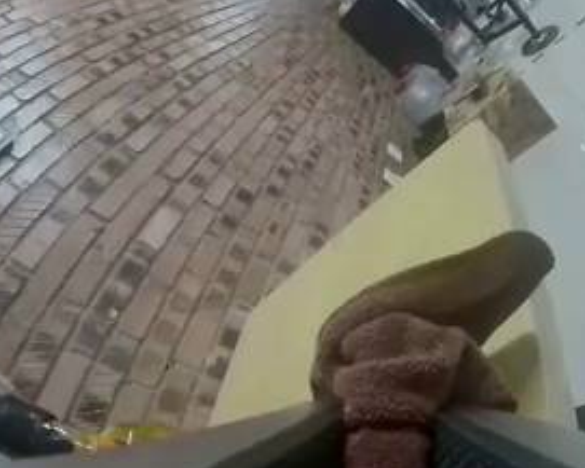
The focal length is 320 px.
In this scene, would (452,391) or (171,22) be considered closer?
(452,391)

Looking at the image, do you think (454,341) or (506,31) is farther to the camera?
(506,31)

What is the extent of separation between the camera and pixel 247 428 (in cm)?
8.5

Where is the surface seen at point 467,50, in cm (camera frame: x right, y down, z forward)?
(105.8, -121.9, 173.9)

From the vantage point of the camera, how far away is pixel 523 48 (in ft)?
5.33

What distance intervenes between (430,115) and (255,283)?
1.49m

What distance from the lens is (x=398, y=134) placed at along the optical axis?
1642mm

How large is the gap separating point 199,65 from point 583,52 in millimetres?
1795

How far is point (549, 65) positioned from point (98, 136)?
6.721 feet

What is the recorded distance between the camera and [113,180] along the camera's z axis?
744 millimetres

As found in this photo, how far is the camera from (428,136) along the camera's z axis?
1577 millimetres

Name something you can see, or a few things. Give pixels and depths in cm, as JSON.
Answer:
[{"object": "brick wall", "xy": [134, 115], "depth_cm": 86.1}, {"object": "cloth", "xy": [402, 352], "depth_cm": 9.7}, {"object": "tabletop", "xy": [413, 244], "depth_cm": 26.8}]

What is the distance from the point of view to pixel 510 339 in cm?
13.2

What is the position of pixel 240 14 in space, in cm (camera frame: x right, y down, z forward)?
(-29.8, -104.5, 145.4)

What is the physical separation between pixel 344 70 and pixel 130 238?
59.48 inches

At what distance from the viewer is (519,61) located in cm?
160.7

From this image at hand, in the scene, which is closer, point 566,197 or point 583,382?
point 583,382

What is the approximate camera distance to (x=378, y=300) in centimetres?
11.0
